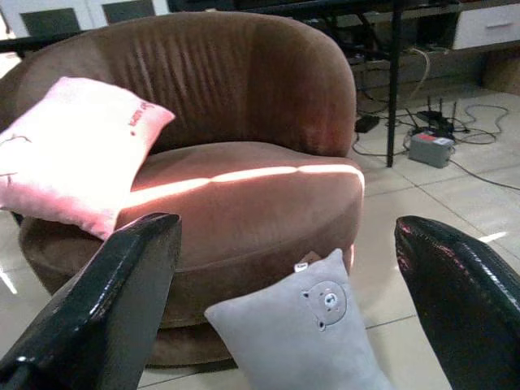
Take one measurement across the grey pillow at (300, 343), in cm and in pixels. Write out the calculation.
Real size ≈ 22.5 cm
Edge pixels: (239, 367), (362, 320)
Size in the image = √((362 − 239)² + (367 − 320)²) = 132 px
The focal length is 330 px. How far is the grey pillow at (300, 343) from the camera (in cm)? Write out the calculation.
Depth = focal length × real size / size in the image = 330 × 22.5 / 132 = 56.2 cm
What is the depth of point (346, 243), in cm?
72.0
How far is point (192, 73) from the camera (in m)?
0.941
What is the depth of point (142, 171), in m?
0.786
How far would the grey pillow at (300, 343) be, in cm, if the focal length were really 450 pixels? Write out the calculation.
Depth = focal length × real size / size in the image = 450 × 22.5 / 132 = 76.7 cm
